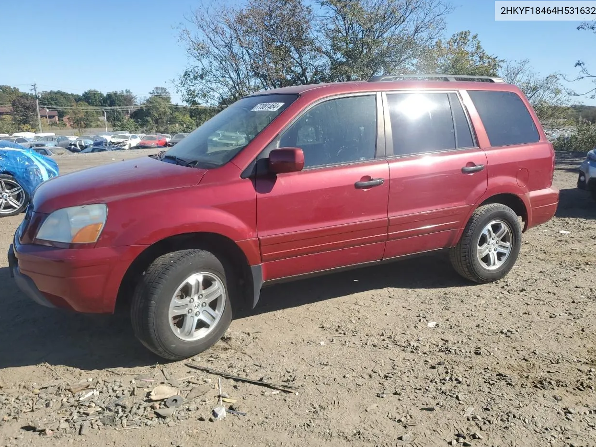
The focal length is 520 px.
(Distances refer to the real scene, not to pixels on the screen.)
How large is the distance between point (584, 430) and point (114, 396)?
8.73 ft

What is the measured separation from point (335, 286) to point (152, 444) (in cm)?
271

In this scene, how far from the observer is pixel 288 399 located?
3.08 metres

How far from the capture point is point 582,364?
11.5 feet

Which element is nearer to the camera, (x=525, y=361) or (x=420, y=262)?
(x=525, y=361)

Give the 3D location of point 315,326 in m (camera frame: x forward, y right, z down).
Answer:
(4.14, 0.14, 0.83)

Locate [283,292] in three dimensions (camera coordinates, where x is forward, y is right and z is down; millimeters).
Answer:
(4943, -135, 663)

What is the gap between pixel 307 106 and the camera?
160 inches

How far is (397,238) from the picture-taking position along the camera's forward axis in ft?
14.5

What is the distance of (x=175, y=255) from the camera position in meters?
3.46

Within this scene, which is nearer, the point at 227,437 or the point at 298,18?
the point at 227,437

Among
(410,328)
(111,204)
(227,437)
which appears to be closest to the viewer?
(227,437)

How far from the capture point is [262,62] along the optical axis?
17.8 m

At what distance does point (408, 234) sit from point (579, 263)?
100 inches

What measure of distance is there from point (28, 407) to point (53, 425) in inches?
10.9

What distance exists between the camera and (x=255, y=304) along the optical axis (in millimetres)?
4045

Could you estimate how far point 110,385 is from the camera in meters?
3.23

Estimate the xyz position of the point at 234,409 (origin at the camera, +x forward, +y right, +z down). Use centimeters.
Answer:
(298, -37, 107)

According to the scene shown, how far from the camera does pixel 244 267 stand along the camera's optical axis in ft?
12.5

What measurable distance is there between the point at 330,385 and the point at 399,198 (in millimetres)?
1761

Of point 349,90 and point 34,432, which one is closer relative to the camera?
point 34,432

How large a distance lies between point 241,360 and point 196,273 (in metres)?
0.69

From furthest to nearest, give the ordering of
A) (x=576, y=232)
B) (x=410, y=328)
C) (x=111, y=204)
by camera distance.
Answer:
(x=576, y=232)
(x=410, y=328)
(x=111, y=204)
